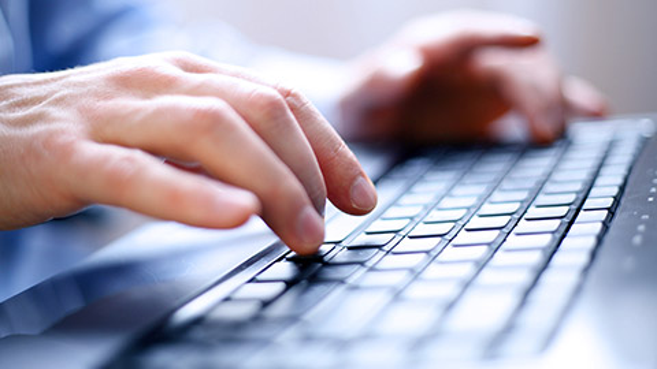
| the space bar at column 355, row 222 distance to camera | 472 mm |
